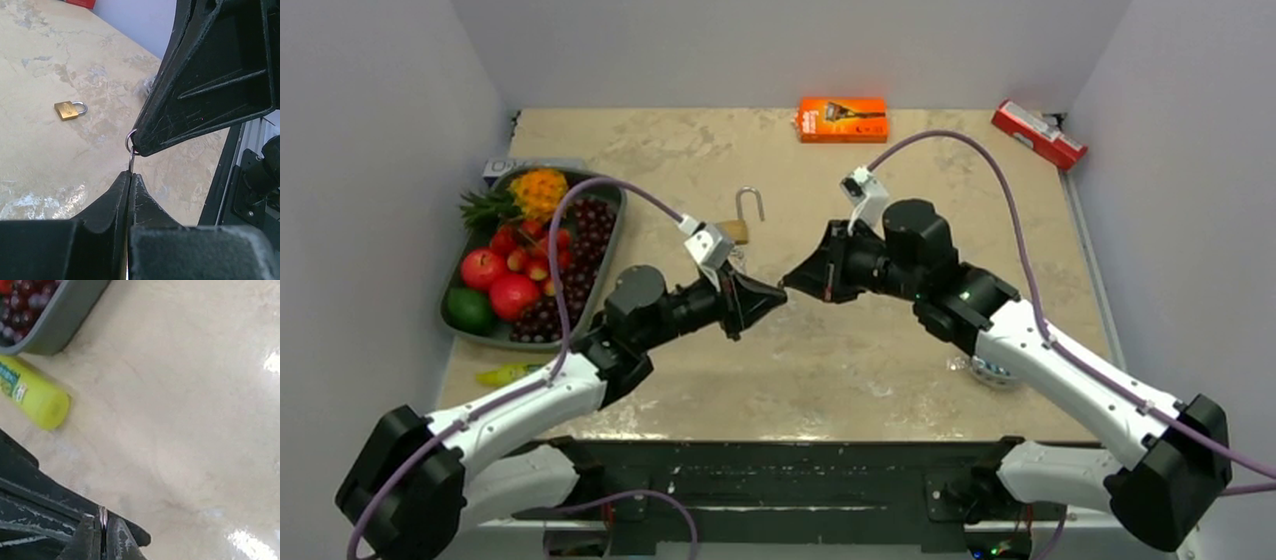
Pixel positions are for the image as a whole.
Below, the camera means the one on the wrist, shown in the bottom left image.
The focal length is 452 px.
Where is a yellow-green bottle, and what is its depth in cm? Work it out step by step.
Pixel: (21, 388)
Edge pixels: (7, 397), (33, 368)
Span in the image = sqrt((33 - 7)^2 + (397 - 368)^2) = 39 px
Real span: about 4.6 cm
Depth = focal length * real span / span in the image = 452 * 4.6 / 39 = 53.3 cm
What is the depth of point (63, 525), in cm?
16.7
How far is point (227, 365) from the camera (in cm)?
39.0
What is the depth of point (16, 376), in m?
0.529
